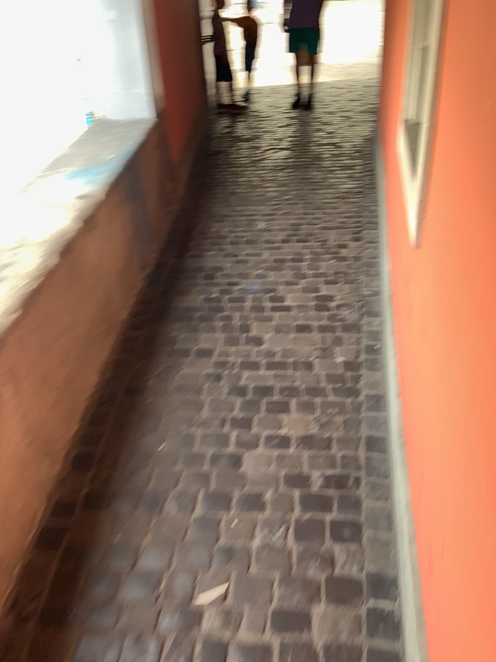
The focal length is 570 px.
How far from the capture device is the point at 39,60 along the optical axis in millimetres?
3688

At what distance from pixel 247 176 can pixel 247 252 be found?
57.1 inches

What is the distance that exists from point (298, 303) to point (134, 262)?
34.6 inches

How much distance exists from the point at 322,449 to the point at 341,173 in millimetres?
3084

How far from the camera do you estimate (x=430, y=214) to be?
51.9 inches

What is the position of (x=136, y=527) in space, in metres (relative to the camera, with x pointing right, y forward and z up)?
(-0.33, 1.72, -0.59)

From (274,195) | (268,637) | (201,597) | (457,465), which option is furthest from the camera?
(274,195)

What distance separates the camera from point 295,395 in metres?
2.23

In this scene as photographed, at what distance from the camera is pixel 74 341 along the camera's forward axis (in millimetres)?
2100

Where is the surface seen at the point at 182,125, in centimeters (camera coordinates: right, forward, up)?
(-55, 478, 173)

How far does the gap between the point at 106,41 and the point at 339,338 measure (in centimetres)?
241

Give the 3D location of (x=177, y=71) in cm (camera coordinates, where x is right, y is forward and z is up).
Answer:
(-57, 460, 210)

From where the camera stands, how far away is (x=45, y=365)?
5.99 feet

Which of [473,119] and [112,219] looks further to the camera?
[112,219]

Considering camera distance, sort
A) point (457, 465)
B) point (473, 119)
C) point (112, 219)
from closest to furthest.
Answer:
point (473, 119) < point (457, 465) < point (112, 219)

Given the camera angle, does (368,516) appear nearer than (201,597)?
No

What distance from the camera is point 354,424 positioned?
206 centimetres

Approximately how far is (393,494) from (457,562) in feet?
2.78

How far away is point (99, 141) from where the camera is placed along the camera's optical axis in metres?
3.27

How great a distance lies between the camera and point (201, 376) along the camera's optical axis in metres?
2.36

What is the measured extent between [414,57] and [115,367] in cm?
168

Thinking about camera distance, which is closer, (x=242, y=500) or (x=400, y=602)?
(x=400, y=602)

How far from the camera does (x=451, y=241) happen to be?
97 cm
